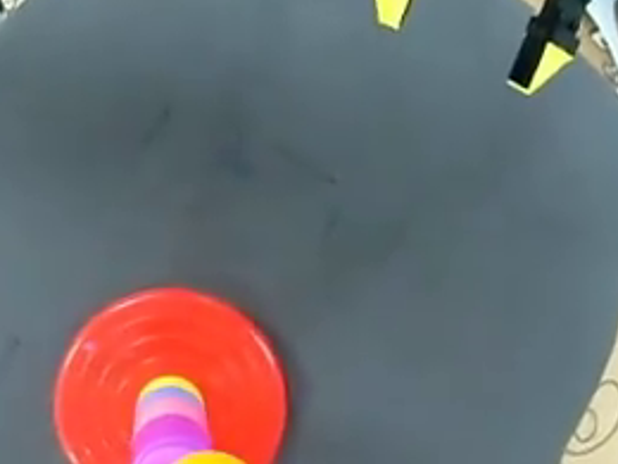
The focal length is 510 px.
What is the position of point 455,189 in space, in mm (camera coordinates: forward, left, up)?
(439, -131, 42)

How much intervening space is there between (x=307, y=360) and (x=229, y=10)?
30.7 centimetres

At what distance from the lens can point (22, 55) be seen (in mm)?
363

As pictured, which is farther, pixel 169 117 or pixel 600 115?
pixel 600 115

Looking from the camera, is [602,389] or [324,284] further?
[602,389]

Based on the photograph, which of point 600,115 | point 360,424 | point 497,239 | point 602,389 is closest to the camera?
point 360,424

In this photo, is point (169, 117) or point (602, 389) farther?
point (602, 389)

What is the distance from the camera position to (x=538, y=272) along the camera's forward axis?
0.450 metres

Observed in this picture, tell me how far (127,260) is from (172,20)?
21.4cm

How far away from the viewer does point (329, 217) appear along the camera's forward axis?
404 mm

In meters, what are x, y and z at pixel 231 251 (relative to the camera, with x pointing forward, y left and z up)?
(0.379, 0.058, -0.014)

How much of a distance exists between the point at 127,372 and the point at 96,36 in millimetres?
281

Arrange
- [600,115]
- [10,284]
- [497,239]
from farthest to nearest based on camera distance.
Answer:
[600,115] > [497,239] > [10,284]

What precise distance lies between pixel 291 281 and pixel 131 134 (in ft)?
0.558

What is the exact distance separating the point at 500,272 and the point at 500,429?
5.60 inches

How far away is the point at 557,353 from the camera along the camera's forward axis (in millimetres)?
443

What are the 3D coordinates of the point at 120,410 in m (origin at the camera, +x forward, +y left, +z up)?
(0.316, 0.131, -0.122)

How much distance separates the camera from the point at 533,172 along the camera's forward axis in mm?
467

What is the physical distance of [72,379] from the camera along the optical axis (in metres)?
0.314

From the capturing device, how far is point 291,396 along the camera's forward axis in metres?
0.371

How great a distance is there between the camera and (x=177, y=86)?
0.391 meters

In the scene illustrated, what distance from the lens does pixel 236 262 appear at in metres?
0.378

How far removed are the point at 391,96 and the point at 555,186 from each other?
191 mm
